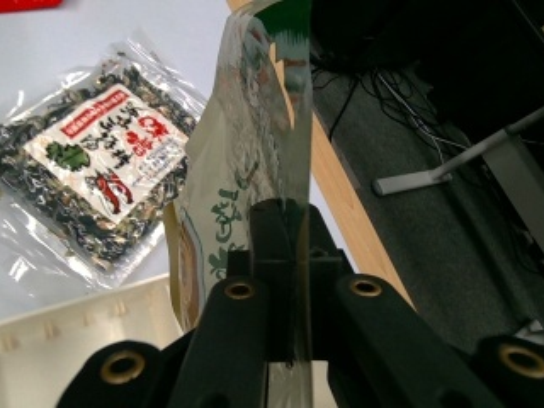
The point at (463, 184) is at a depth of 1.884 m.
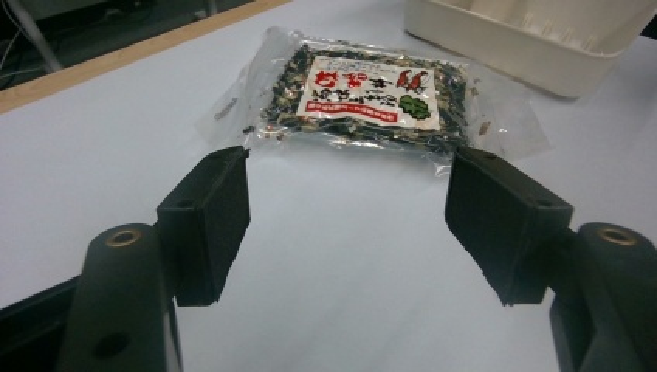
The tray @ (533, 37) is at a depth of 0.311 m.
